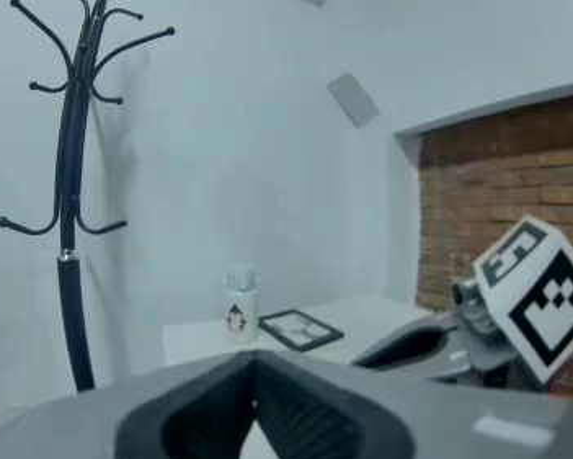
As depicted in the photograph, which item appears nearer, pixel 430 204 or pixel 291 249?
pixel 291 249

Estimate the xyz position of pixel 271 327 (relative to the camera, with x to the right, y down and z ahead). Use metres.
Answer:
(-0.033, 0.254, 0.613)

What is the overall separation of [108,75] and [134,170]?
324mm

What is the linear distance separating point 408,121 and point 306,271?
688mm

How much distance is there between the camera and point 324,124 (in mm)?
952

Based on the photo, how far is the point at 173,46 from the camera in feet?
2.141

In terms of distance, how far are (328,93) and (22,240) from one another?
3.970ft

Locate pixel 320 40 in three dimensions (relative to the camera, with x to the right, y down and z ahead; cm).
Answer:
(18.0, -84.2, 95.3)

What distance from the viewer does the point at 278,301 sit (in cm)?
86.1

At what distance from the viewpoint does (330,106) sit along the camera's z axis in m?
0.969

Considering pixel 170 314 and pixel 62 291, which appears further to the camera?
pixel 170 314

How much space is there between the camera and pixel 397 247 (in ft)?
3.127

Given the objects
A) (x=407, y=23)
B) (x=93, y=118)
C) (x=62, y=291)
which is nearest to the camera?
(x=62, y=291)

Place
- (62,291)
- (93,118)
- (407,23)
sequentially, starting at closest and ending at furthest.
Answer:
(62,291) < (93,118) < (407,23)

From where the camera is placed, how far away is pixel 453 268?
34.52 inches

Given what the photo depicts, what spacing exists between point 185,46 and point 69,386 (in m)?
1.185

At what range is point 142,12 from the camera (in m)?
0.587

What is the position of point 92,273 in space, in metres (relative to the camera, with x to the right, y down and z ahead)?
(-0.547, 0.129, 0.562)

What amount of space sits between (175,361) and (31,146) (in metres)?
0.708

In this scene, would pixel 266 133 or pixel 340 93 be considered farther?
pixel 340 93

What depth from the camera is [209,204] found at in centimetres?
73.4

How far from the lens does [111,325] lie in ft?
1.928

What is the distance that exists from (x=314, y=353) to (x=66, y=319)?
21.31 inches
